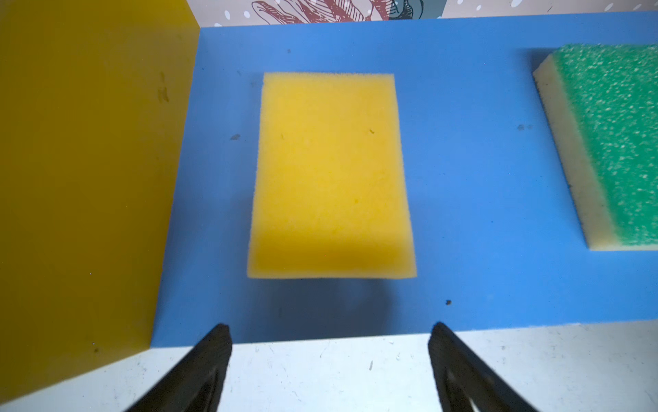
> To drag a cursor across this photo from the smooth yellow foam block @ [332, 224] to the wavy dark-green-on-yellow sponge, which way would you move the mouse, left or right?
right
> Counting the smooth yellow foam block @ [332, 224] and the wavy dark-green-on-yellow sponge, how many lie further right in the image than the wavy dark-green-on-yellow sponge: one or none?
none
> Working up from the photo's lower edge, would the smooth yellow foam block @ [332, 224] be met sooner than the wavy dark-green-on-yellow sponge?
yes
